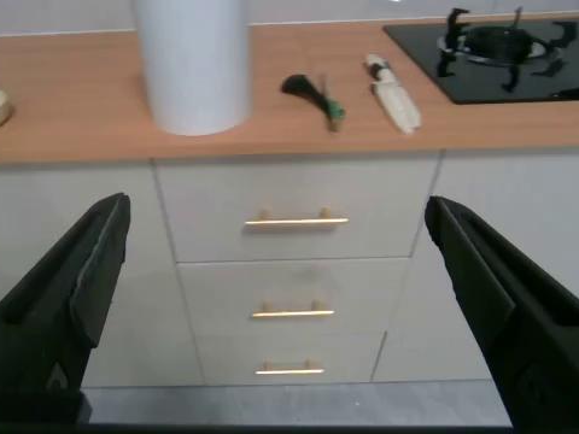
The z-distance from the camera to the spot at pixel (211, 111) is 47.4 cm.
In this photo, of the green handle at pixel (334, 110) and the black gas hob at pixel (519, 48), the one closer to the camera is the green handle.
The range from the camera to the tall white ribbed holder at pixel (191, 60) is 43.1 cm.
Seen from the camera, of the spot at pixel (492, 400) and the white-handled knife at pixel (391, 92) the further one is the spot at pixel (492, 400).
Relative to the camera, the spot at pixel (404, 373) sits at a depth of 94.4 cm.
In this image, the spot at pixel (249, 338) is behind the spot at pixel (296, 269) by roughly 12.6 cm.
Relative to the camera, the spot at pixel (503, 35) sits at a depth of 71.0 cm.
